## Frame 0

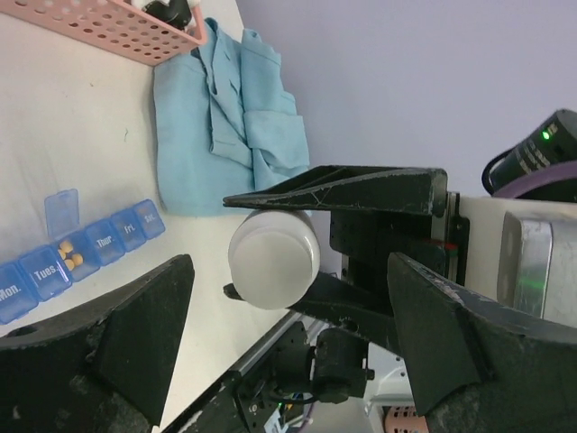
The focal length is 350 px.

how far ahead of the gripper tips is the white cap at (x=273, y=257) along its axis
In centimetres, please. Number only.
1.0
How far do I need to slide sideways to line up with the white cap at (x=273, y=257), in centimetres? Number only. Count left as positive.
0.7
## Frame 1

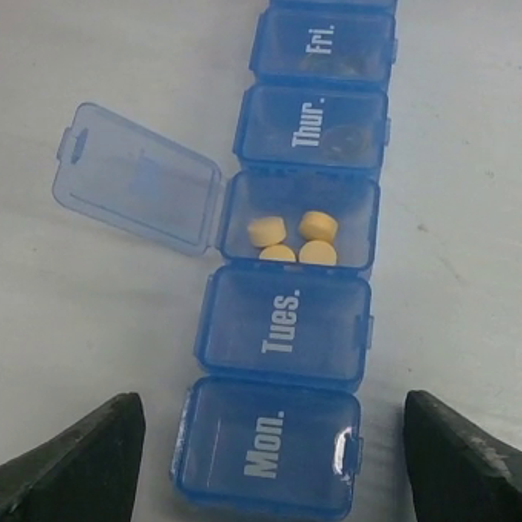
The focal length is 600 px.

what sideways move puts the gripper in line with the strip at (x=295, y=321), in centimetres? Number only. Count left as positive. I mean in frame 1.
-0.6
